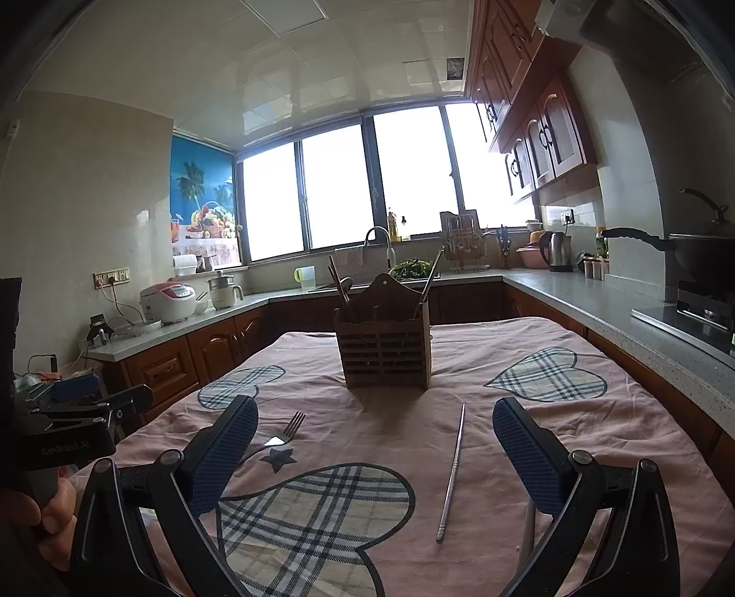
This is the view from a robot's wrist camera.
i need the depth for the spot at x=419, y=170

~2.07 meters

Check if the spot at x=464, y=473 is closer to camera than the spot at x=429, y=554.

nope

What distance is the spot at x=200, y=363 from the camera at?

~1.15 meters

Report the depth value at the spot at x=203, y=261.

~1.85 meters

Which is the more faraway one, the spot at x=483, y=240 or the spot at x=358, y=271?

the spot at x=358, y=271

